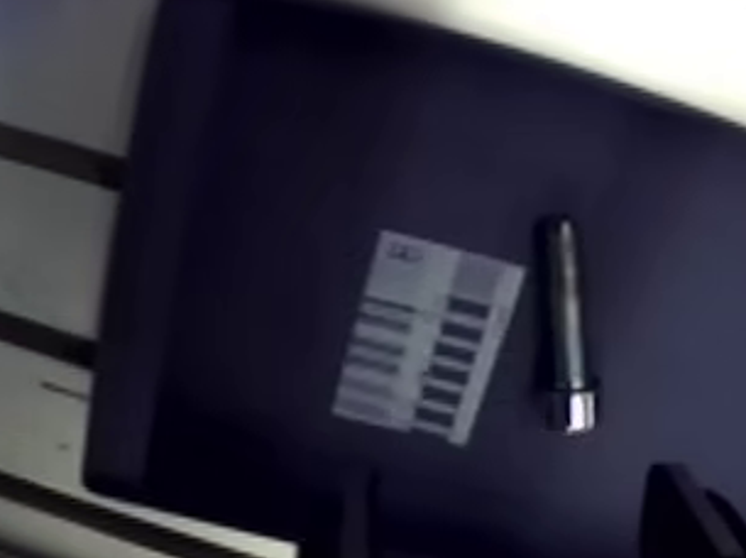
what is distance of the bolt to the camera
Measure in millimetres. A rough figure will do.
About 217mm from the camera.

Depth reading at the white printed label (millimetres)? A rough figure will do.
Roughly 230mm.

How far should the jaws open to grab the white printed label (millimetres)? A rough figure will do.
That'd be about 36mm.

